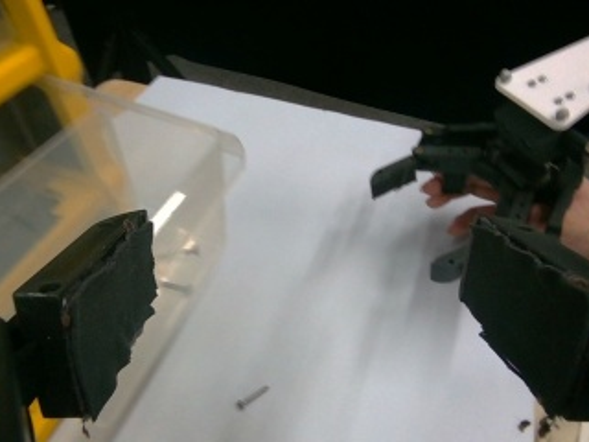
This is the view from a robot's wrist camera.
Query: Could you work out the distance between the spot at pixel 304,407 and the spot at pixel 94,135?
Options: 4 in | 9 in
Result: 9 in
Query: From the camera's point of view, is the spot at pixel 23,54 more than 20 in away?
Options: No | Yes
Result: No
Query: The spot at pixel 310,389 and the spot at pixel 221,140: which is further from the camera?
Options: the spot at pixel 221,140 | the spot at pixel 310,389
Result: the spot at pixel 310,389
